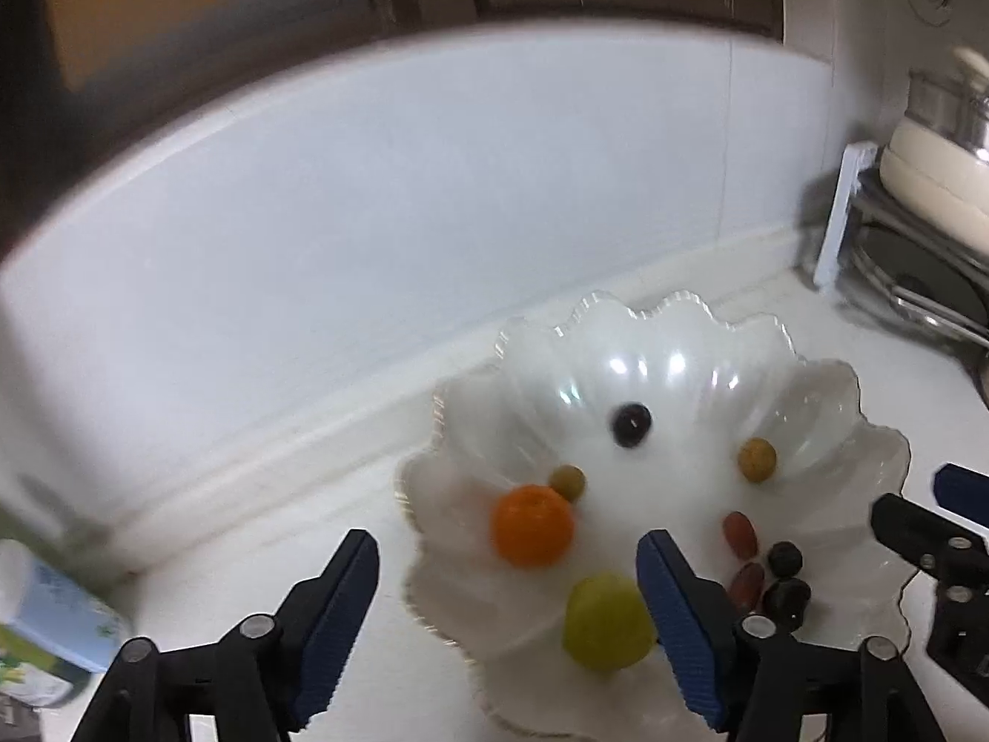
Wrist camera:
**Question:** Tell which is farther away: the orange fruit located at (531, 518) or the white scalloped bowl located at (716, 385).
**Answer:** It would be the white scalloped bowl.

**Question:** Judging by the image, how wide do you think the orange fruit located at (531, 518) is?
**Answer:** About 1.8 inches, judging by the image.

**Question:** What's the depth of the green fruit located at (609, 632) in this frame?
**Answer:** That's 7.1 inches.

